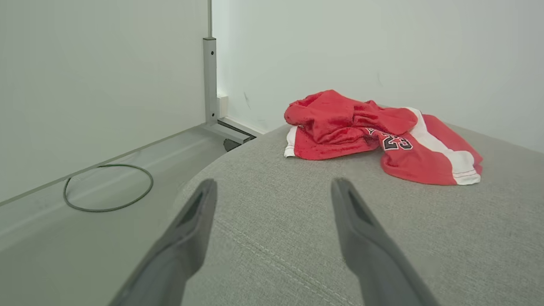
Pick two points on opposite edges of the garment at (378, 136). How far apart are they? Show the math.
True size ≈ 26.8 cm
Edges: (285, 118), (480, 156)
Size in the image = √((480 - 285)² + (156 - 118)²) = 199 px
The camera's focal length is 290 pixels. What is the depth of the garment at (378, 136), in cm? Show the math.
Depth = focal length · true size / size in the image = 290 · 26.8 / 199 = 39.1 cm
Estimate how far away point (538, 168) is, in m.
0.388
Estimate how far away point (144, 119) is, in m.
0.868
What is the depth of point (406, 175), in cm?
34.6
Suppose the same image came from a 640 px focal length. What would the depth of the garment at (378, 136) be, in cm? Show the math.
Depth = focal length · true size / size in the image = 640 · 26.8 / 199 = 86.2 cm
